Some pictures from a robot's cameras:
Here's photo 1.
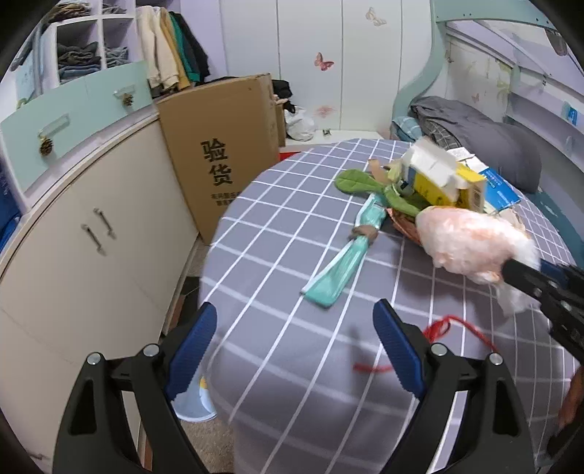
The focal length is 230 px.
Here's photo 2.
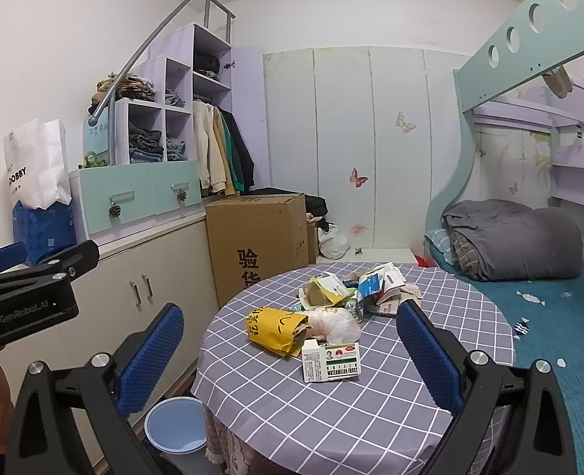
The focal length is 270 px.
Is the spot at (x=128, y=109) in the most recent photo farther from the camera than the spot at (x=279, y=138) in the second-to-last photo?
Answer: no
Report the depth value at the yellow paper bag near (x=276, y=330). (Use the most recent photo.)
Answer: 361 mm
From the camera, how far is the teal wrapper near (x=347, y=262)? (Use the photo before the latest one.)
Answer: 174 mm
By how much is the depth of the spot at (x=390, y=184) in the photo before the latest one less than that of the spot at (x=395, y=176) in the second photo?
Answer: 1423 mm
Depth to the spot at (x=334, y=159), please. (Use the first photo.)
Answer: 326 mm
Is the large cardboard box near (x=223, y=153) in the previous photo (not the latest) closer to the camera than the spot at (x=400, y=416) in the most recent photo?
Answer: no
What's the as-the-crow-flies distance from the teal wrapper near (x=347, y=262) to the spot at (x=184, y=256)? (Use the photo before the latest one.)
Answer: 1032 mm
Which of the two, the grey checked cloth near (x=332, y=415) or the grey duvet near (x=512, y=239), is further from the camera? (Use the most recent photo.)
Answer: the grey duvet
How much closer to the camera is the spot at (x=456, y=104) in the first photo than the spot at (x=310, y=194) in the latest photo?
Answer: 854 mm
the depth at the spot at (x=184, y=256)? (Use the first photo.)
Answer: 1024 mm
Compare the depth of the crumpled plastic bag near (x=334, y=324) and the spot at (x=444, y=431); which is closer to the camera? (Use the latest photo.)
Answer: the spot at (x=444, y=431)
